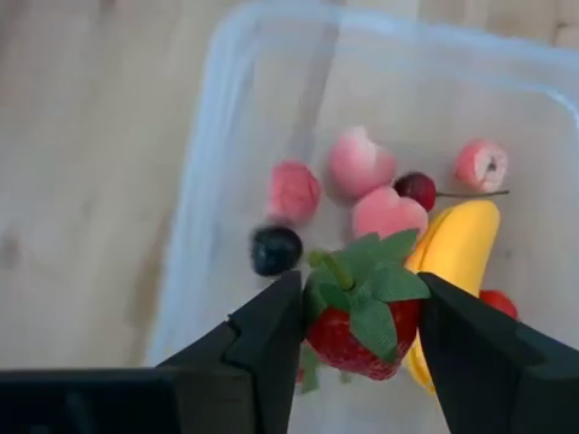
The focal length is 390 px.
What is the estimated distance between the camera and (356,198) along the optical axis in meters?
0.20

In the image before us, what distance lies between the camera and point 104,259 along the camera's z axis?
0.636 ft

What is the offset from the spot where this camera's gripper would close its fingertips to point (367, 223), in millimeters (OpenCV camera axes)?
(18, -17, 76)

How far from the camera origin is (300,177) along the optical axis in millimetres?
200

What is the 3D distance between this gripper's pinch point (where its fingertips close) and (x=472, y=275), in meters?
0.09

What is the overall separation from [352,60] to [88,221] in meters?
0.17

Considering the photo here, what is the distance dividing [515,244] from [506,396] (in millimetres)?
174

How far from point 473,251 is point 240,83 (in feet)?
0.49

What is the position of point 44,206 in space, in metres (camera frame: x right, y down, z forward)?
(-0.118, -0.005, 0.198)

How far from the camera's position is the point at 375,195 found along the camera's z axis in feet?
0.61

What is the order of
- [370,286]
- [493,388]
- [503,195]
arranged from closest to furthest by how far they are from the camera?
[493,388] < [370,286] < [503,195]

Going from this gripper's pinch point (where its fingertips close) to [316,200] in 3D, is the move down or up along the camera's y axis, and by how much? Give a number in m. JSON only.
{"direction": "up", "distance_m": 0.028}

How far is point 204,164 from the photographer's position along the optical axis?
0.21 metres

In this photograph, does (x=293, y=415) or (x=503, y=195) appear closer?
(x=293, y=415)

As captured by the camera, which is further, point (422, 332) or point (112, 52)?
point (112, 52)

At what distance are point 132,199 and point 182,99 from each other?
0.06 meters

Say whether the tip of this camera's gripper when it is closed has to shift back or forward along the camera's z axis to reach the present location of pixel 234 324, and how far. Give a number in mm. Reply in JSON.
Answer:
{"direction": "back", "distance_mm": 34}

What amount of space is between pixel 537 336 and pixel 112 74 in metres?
0.23

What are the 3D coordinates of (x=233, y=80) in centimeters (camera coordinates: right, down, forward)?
(-3.0, -7.5, 21.8)

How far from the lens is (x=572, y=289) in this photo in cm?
20.2

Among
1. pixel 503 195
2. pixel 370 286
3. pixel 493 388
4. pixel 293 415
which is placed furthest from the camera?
pixel 503 195

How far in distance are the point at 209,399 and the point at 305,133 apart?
0.18 m

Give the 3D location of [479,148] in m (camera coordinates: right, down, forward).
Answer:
(0.103, -0.037, 0.203)

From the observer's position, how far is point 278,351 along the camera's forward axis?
0.07 m

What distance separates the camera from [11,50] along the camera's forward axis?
0.21 m

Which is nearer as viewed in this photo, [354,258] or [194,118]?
[354,258]

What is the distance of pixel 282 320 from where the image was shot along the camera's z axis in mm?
77
